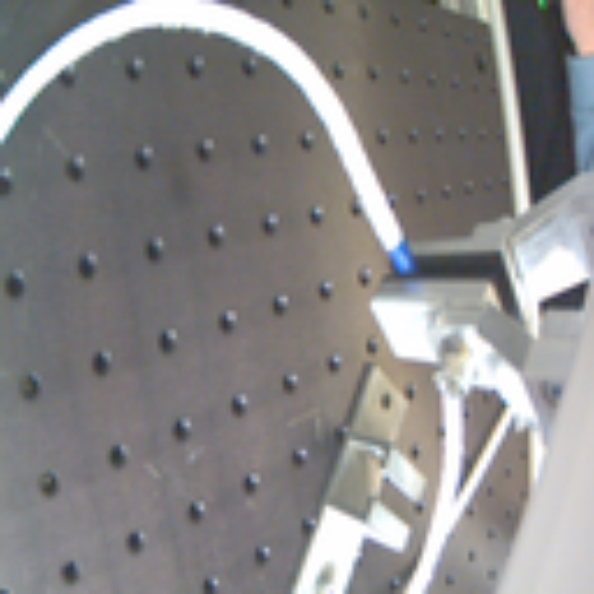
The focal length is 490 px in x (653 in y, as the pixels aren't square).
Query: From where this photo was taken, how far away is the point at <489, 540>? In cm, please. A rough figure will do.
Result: 31 centimeters
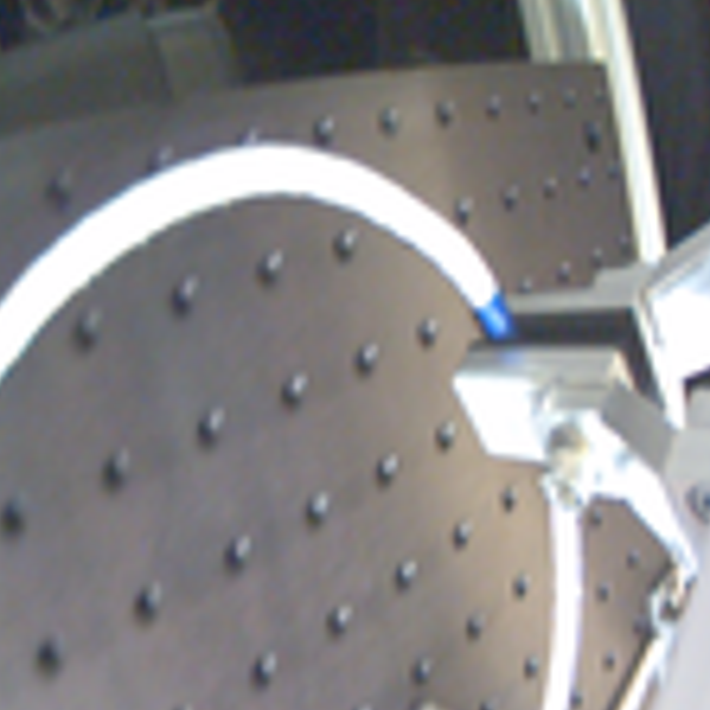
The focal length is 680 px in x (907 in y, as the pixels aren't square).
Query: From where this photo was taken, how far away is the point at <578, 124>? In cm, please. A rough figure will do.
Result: 26 centimeters
